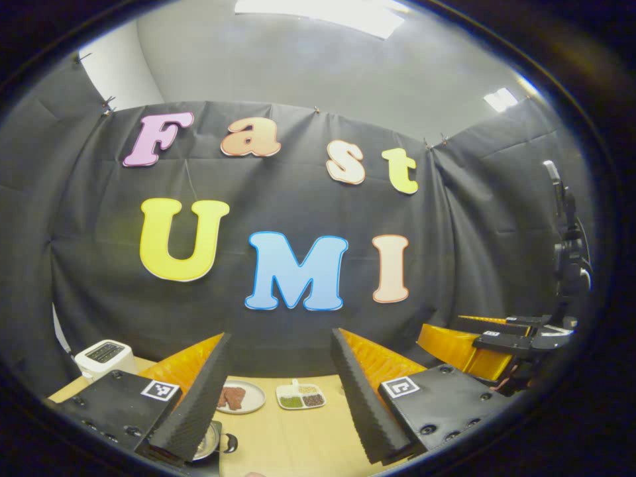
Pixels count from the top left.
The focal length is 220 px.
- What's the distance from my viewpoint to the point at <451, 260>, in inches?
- About 40.0 inches.
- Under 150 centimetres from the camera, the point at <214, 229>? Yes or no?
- Yes.
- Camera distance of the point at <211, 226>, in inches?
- Roughly 27.4 inches from the viewpoint.
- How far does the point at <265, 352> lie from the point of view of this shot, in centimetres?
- I'd say 69.8 centimetres.
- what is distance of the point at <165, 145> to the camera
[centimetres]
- 67.6 centimetres or so.
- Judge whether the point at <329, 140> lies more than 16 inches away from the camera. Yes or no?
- Yes.
